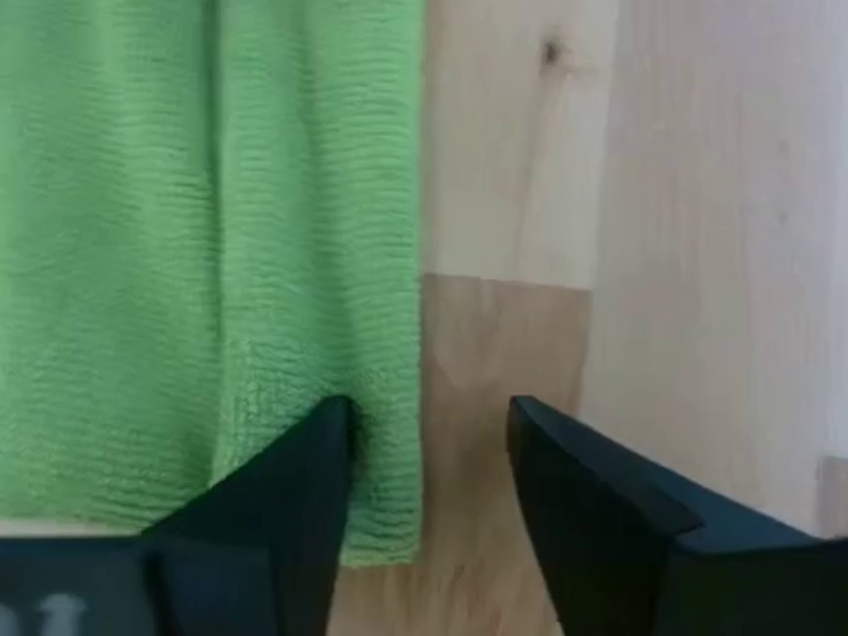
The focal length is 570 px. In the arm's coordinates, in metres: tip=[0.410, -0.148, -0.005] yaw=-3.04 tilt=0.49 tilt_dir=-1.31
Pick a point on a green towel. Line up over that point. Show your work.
Green towel: at (110, 174)
Going straight down, the gripper lands at: (425, 423)
Gap right in the picture ~ -0.067 m
Gap up in the picture ~ 0.053 m
Picture right, in the arm's axes = (cos(yaw), sin(yaw)) = (cos(-3.04), sin(-3.04)) = (-0.995, -0.101)
Picture up, in the arm's axes = (-sin(yaw), cos(yaw)) = (0.101, -0.995)
Move = gap right * picture right + gap up * picture up = -0.067 * (-0.995, -0.101) + 0.053 * (0.101, -0.995) = (0.072, -0.046) m
Target = tip + move = (0.410, -0.148) + (0.072, -0.046) = (0.482, -0.194) m
Length of the move = sqrt(0.072**2 + (-0.046)**2) = 0.085 m
Already lined up (within 0.02 m)? 0.085 >= 0.02, so no
